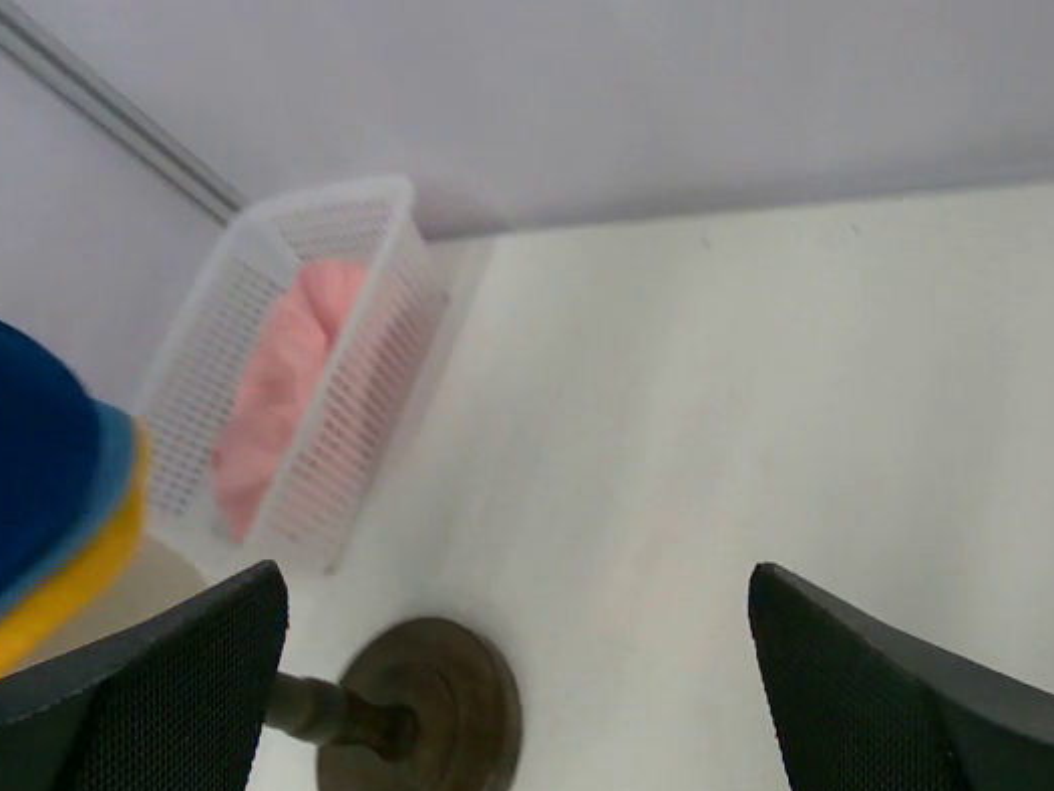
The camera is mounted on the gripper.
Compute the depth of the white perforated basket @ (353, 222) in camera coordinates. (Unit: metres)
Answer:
0.691 metres
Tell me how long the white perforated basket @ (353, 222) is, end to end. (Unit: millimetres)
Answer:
367 millimetres
